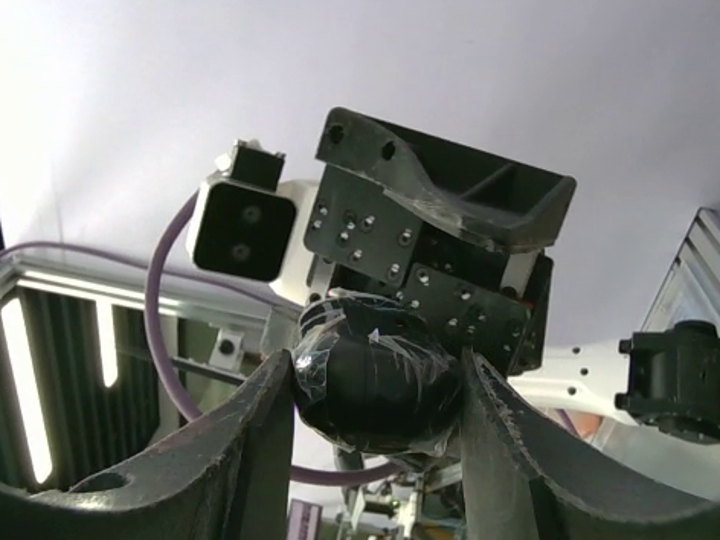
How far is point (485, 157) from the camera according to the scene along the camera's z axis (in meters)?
0.216

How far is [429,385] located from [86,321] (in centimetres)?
325.9

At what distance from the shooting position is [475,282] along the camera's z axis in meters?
0.227

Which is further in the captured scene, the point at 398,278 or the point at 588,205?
the point at 588,205

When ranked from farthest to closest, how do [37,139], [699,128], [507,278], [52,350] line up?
[52,350], [37,139], [699,128], [507,278]

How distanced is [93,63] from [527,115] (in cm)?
51.7

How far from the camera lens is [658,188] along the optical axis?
2.306 feet

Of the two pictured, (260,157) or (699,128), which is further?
(699,128)

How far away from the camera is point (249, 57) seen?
0.701 meters

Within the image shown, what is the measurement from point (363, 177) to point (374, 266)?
3.6 cm

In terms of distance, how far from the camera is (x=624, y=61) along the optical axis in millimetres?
636

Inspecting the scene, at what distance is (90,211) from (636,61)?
71.7 centimetres

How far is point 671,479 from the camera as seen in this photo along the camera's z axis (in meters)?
0.663

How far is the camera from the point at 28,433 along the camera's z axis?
2.781 meters

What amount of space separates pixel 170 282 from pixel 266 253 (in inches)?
25.31

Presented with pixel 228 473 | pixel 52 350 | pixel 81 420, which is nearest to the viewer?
pixel 228 473

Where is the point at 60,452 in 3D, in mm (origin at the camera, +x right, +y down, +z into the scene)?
(-1531, 934, 3120)

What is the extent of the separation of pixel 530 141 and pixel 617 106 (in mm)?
103

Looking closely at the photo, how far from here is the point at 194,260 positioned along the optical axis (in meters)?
0.274

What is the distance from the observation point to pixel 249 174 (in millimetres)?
273

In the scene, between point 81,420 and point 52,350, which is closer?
point 52,350

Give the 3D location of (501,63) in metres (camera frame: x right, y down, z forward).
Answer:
(0.158, -0.230, 0.661)

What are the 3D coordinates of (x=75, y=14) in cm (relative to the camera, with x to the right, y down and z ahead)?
(-32.5, -29.3, 70.6)
